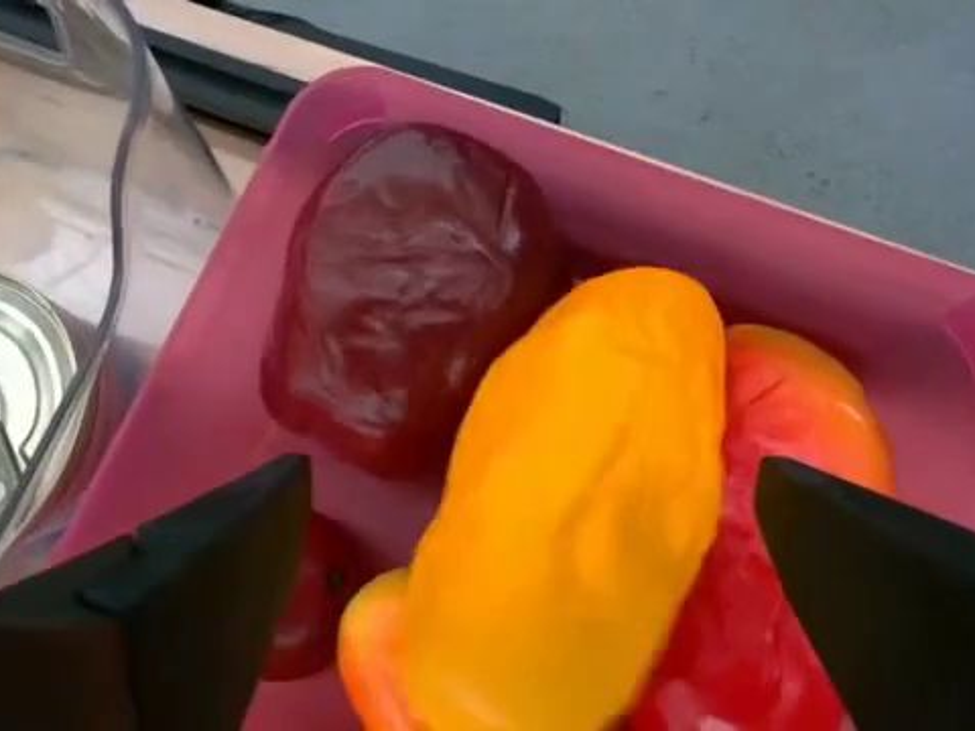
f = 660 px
Q1. In this picture, how far from the camera is the orange-yellow pepper @ <586, 488>? [centimeters] A rough figure will do. Reply in plain English.
A1. 12 centimeters.

Q2. Which way should you move, and how far in each direction, so you point directly at the red fruit @ <746, 593>? [centimeters] A rough figure will do. Reply in plain English.
A2. 5 centimeters to the right and 4 centimeters down to line up with the red fruit @ <746, 593>.

Q3. To aim at the orange-yellow pepper @ <586, 488>, where should the TCP go, across and up or down? [centimeters] A rough figure will do. Reply in plain English.
A3. Move the gripper 1 centimeter to the right and 1 centimeter down.

Q4. how far ahead along the gripper direction is the red fruit @ <746, 593>
[centimeters] A rough figure will do. Reply in plain English.
A4. Close to 2 centimeters.

